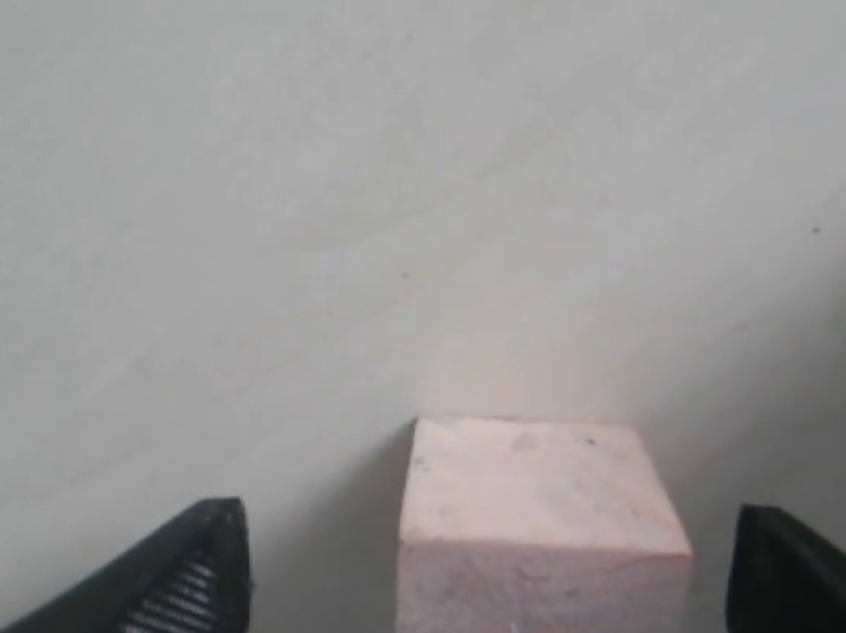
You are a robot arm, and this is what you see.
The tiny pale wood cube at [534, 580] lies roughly 2.1 centimetres from the fingertips.
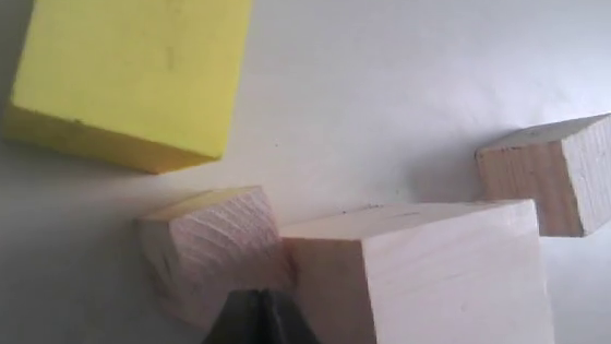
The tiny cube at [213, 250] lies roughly 6.0 centimetres from the fingertips.
